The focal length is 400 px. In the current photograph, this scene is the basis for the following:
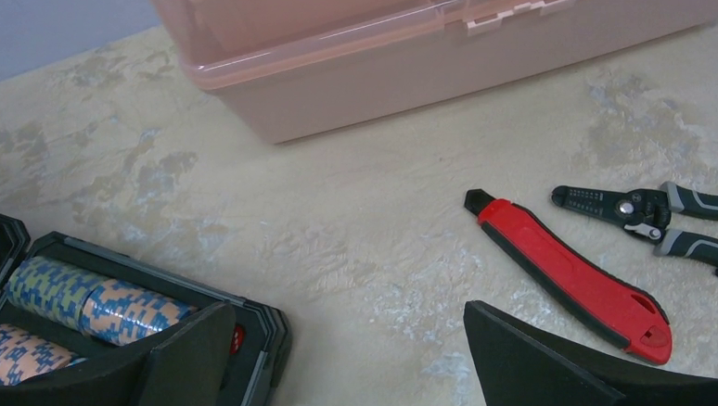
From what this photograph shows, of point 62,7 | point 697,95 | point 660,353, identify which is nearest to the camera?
point 660,353

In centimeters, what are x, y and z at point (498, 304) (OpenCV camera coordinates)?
(9.9, 7.2, 28.5)

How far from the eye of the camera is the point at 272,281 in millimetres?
315

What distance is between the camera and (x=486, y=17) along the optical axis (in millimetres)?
247

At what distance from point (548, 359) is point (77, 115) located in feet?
1.58

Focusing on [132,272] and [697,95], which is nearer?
[132,272]

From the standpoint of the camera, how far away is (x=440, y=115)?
34.9 cm

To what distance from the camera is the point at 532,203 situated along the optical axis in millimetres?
309

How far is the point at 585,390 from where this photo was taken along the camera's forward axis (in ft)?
0.23

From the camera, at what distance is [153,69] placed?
419 mm

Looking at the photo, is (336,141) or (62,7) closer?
(336,141)

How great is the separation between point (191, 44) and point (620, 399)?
268 mm

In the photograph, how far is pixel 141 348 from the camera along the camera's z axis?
0.09m

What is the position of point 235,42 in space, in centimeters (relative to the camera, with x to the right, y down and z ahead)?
(-7.8, -10.2, 25.4)

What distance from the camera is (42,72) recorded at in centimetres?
44.3

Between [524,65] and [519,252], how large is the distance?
0.491 feet

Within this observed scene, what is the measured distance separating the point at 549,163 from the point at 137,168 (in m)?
0.36

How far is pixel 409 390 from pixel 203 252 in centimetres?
19.5

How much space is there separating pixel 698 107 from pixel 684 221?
0.10 meters

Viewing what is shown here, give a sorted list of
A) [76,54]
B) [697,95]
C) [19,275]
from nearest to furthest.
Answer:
[19,275]
[697,95]
[76,54]

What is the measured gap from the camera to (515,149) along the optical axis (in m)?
0.33

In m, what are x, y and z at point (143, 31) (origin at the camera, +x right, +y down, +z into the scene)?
(-0.240, -0.190, 0.443)

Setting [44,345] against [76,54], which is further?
[76,54]
